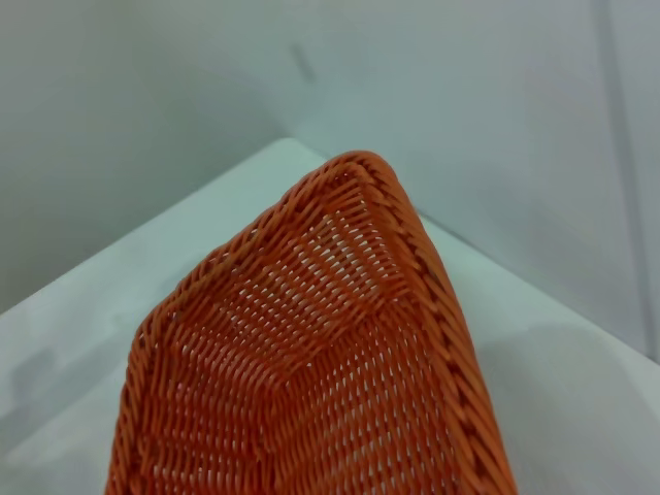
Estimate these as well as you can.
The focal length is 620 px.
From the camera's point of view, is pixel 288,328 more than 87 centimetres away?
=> No.
